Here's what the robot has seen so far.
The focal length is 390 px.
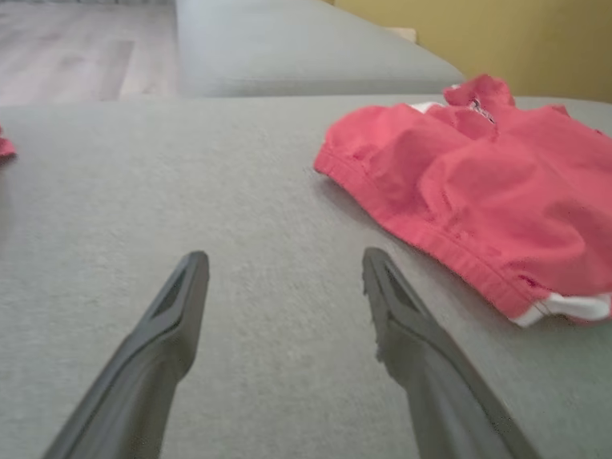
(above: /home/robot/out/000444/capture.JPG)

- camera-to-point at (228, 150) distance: 34.1 centimetres
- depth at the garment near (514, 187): 25.0 centimetres
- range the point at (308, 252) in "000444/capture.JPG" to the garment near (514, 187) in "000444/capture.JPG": 13.5 centimetres
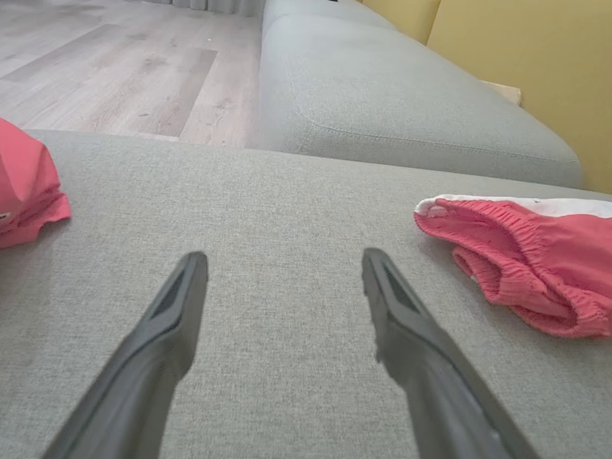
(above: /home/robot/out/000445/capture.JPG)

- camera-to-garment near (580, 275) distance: 23.8 centimetres
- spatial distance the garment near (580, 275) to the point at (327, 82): 60.8 centimetres
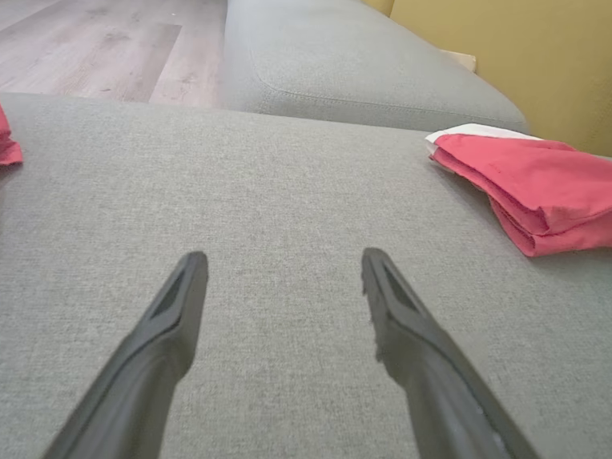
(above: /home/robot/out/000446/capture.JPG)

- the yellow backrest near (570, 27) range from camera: 75.7 centimetres
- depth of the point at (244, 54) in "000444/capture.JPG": 73.7 centimetres
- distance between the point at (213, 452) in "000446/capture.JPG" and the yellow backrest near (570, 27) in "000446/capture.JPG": 94.1 centimetres
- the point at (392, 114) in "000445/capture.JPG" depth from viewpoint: 67.3 centimetres
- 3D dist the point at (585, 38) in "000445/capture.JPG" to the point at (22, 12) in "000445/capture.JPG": 294.6 centimetres
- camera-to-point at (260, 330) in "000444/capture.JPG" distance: 20.8 centimetres
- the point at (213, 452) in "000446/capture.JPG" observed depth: 15.9 centimetres
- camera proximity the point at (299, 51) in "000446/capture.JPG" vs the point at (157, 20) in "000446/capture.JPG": the point at (299, 51) in "000446/capture.JPG"
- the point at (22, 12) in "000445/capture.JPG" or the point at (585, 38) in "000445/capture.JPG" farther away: the point at (22, 12) in "000445/capture.JPG"
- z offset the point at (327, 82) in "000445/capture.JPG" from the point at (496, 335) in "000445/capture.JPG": 50.2 centimetres
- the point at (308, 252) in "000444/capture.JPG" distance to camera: 25.2 centimetres
